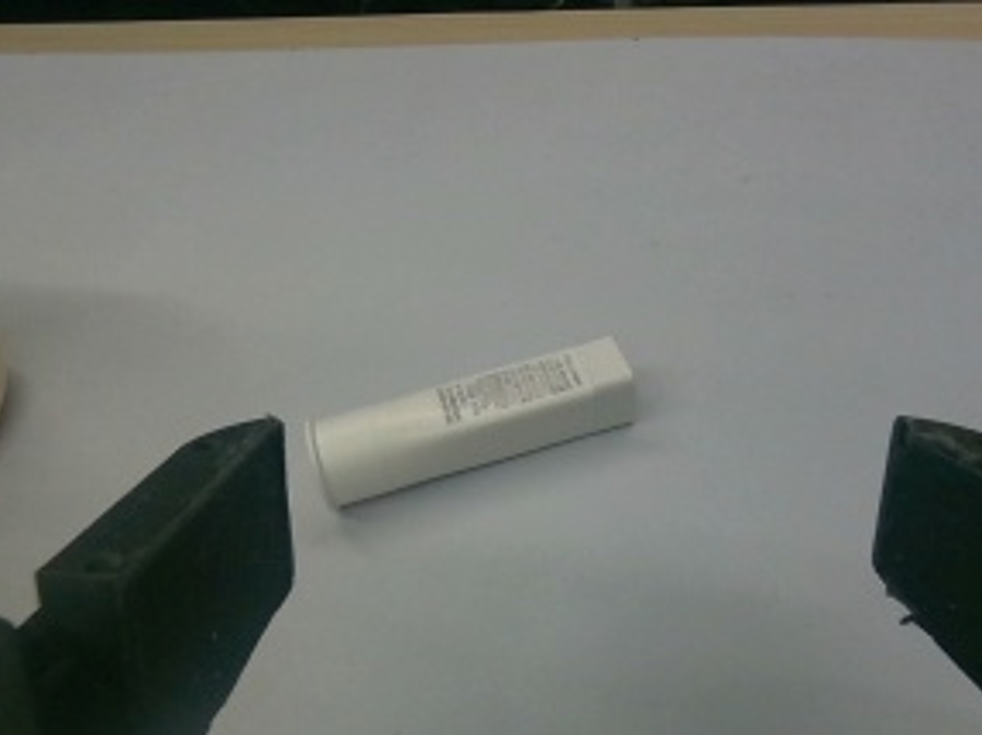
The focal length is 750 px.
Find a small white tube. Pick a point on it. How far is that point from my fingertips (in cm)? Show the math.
Where the fingertips would meet: at (572, 468), depth ~ 11.2 cm
Small white tube: at (557, 396), depth ~ 19.7 cm
Forward = object depth - fingertip depth = 19.7 - 11.2 = 8.5 cm
Right of the fingertips ~ 0.3 cm
Down from the fingertips ~ -1.3 cm
Total distance = sqrt(forward**2 + right**2 + down**2) = sqrt(8.5**2 + 0.3**2 + (-1.3)**2) = 8.6 cm
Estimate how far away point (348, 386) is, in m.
0.239
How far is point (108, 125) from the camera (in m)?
0.394
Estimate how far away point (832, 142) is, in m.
0.290
